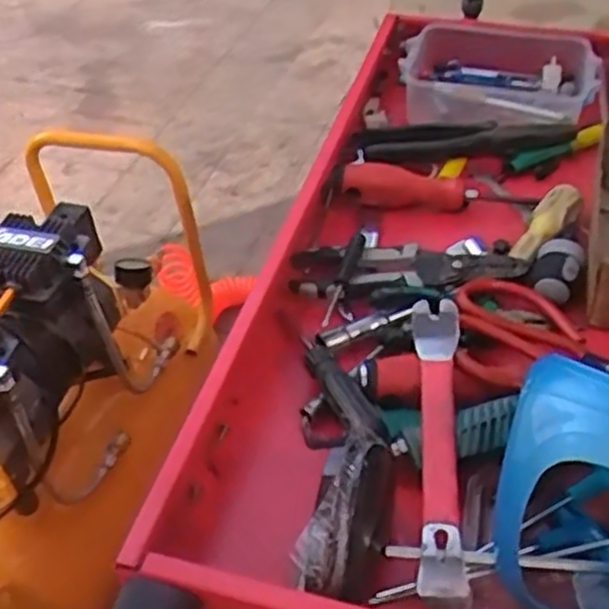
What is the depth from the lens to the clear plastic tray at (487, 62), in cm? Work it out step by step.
Edges: (398, 68), (602, 68)
Real span across the line of sight ~ 20.8 cm
Span in the image = 602 - 398 = 204 px
Focal length ~ 780 px
Depth = focal length * real span / span in the image = 780 * 20.8 / 204 = 79.5 cm
